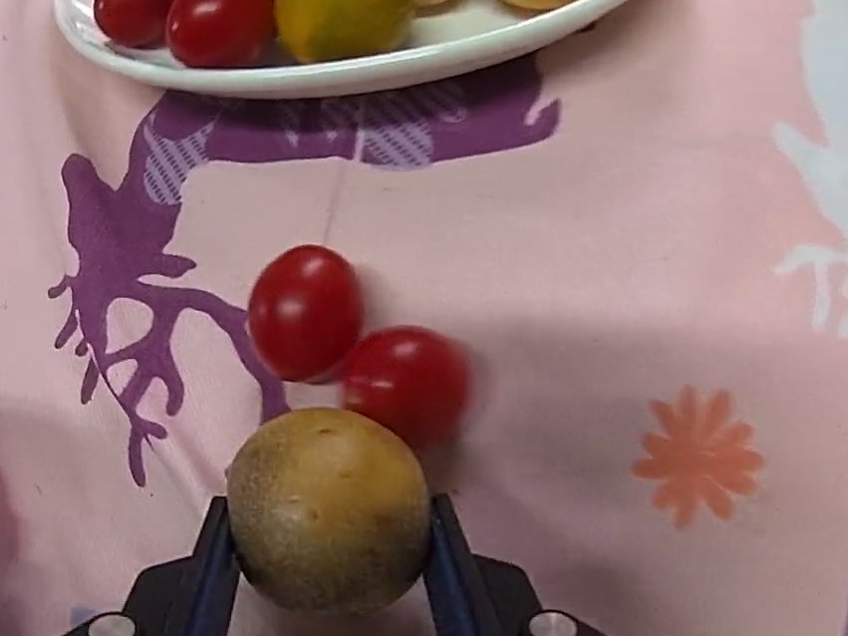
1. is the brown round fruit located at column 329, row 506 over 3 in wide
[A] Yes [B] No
B
